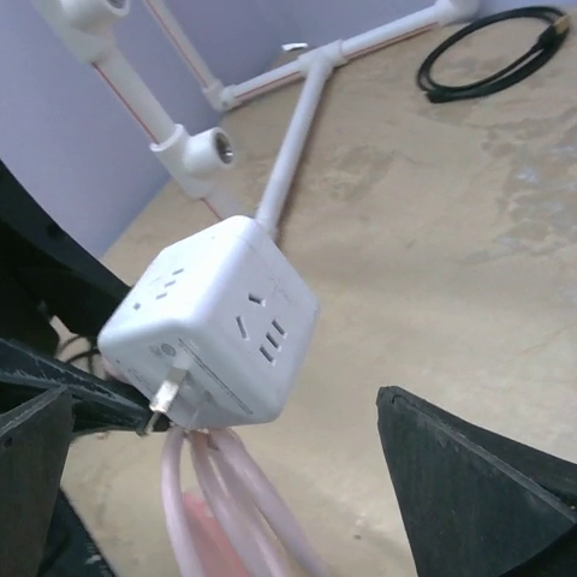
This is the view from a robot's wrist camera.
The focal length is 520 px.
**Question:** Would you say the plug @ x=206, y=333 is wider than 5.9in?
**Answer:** Nope.

